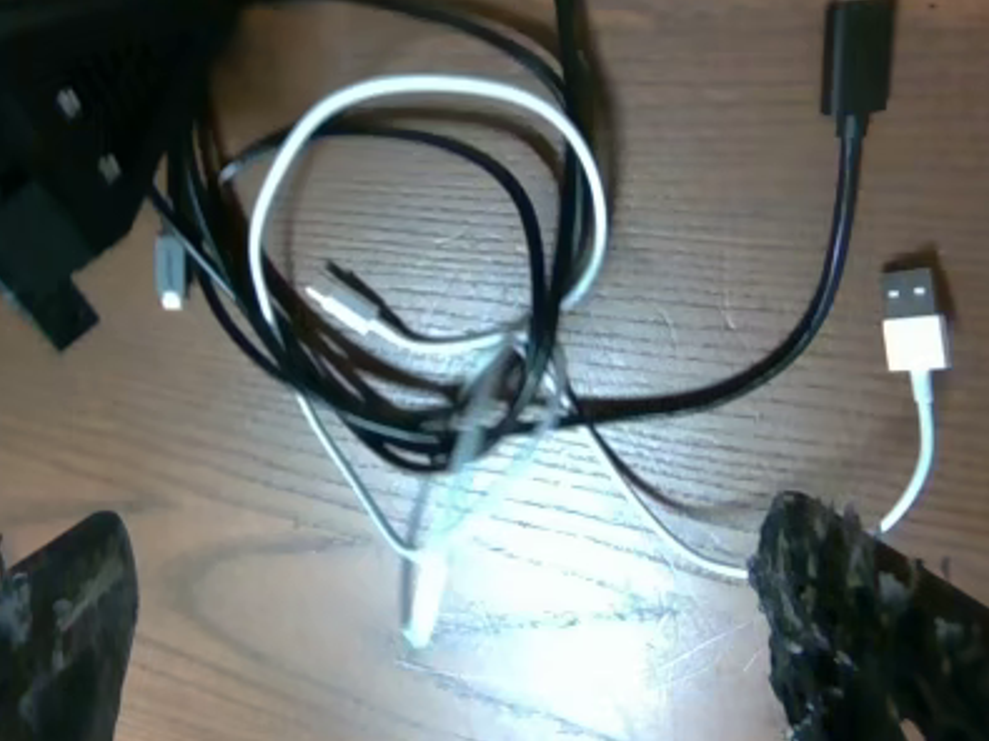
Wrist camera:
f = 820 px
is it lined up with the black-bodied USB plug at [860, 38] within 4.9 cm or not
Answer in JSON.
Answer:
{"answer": false}
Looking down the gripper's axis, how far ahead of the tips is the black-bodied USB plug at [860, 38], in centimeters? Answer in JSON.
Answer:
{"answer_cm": 13.3}
